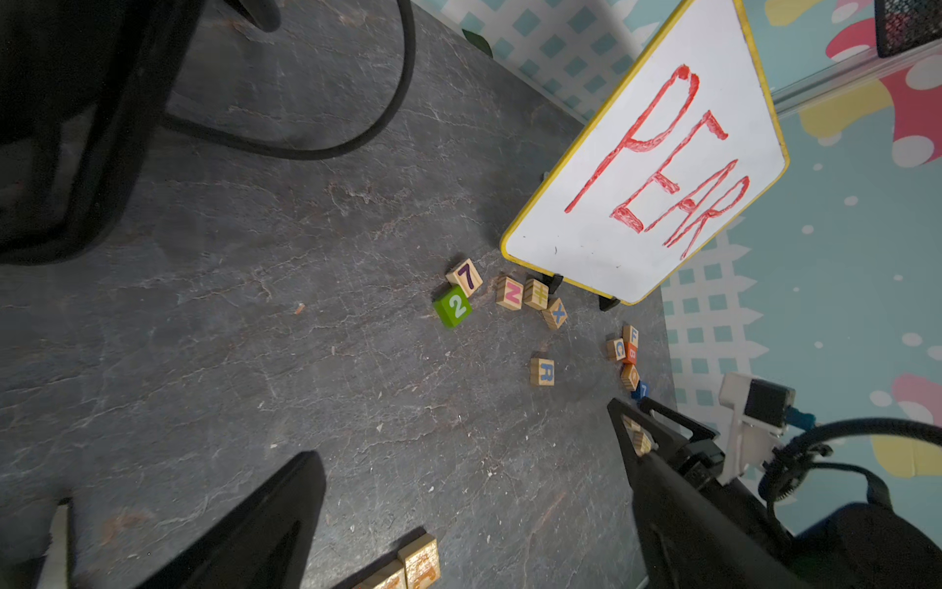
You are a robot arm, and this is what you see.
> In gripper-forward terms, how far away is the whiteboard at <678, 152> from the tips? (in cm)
Close to 31.5cm.
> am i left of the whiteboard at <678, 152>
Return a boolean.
True
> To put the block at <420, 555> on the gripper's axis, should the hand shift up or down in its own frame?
It's down in the gripper's frame.
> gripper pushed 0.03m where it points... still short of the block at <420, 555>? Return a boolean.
True
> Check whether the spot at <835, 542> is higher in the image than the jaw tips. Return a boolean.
False.
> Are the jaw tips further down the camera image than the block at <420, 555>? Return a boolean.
False.
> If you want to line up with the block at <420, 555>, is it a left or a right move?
Looks like left.
